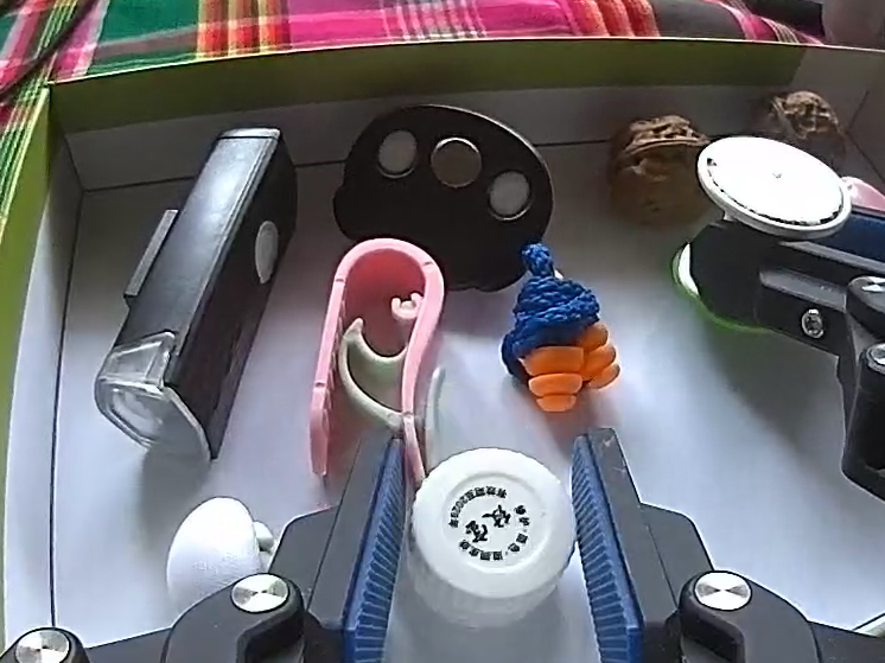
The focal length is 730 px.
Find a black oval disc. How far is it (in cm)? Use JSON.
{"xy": [446, 184], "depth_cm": 15.0}
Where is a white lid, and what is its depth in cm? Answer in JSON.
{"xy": [488, 528], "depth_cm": 10.9}
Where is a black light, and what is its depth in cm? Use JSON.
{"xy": [215, 291], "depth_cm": 12.3}
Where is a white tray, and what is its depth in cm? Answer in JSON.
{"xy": [37, 291], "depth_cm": 12.8}
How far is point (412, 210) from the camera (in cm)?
14.9
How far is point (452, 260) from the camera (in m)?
0.150
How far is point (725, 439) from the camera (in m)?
0.146
